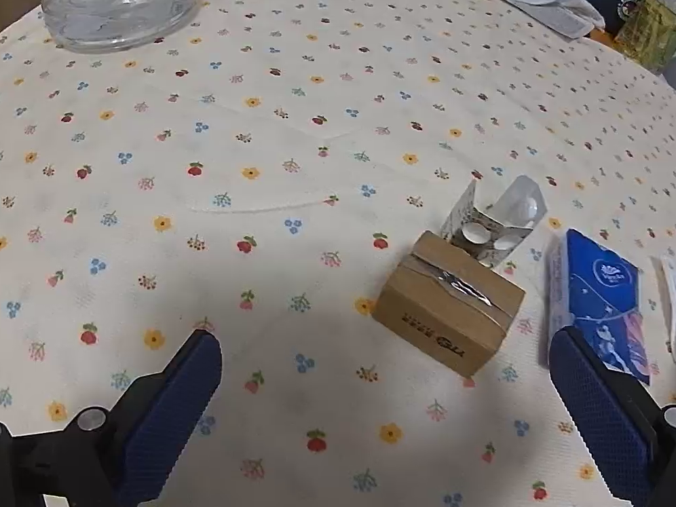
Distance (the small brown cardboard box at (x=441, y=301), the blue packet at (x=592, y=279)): 8.4 centimeters
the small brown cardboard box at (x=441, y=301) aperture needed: 4.4 centimeters
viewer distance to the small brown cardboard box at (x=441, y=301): 13.7 centimeters
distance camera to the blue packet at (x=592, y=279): 17.3 centimeters
